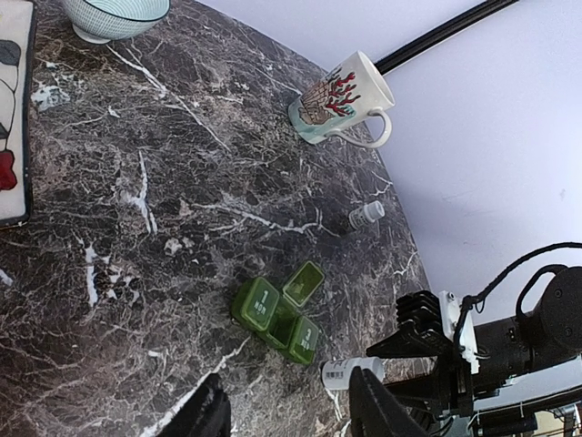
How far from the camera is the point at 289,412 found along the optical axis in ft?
0.806

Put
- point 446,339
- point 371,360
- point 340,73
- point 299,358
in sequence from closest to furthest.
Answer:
point 446,339 < point 299,358 < point 371,360 < point 340,73

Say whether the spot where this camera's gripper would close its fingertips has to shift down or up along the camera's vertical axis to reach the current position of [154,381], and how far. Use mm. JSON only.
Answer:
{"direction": "down", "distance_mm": 52}

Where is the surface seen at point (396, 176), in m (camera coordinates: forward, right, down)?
(0.794, 0.304, -0.117)

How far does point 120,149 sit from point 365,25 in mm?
628

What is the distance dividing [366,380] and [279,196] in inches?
11.26

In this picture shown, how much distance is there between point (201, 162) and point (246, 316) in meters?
0.146

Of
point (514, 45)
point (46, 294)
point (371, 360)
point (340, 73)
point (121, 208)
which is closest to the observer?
point (46, 294)

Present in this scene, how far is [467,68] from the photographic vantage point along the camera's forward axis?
647 millimetres

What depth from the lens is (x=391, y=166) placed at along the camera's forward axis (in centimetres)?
80.3

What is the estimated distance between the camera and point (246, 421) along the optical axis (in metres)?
0.212

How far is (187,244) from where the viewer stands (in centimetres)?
24.0

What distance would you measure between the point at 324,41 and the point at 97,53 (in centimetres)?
53.7

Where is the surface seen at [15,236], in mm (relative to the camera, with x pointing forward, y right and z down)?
(140, -161, 10)

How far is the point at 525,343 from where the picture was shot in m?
0.191

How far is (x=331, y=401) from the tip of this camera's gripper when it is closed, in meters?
0.247

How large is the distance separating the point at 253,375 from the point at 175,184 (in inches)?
6.77

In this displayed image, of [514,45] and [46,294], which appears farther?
[514,45]

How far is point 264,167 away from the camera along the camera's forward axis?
1.163 ft

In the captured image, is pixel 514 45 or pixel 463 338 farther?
pixel 514 45

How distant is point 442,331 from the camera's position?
0.179 m

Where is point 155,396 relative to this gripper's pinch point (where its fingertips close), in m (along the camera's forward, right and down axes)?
(0.079, -0.086, 0.062)

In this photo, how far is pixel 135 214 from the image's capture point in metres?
0.213

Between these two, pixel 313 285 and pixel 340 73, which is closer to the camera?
pixel 313 285

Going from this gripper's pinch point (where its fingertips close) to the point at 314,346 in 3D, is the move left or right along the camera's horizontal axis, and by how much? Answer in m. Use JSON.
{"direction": "right", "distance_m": 0.026}

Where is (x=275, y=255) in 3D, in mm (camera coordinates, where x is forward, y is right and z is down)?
(313, -8, 35)

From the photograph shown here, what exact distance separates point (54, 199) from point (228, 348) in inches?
6.67
